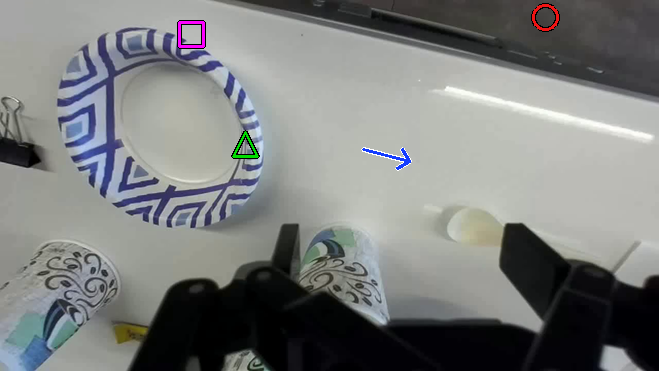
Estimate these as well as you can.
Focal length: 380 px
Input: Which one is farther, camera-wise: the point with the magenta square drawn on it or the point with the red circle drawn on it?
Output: The point with the red circle drawn on it
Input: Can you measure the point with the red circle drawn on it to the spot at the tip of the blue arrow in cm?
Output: About 84.8 centimetres
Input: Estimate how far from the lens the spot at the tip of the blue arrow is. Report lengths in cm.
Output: About 30.2 centimetres
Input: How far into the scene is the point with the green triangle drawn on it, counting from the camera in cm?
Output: About 27.1 centimetres
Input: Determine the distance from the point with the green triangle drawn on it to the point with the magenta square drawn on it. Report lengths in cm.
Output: About 8.8 centimetres
